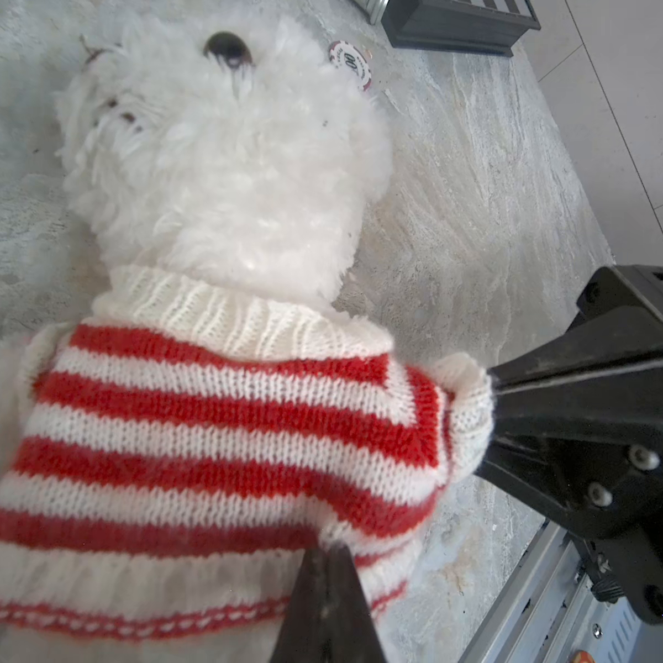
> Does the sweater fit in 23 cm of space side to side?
Yes.
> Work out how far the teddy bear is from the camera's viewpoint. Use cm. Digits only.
9.2
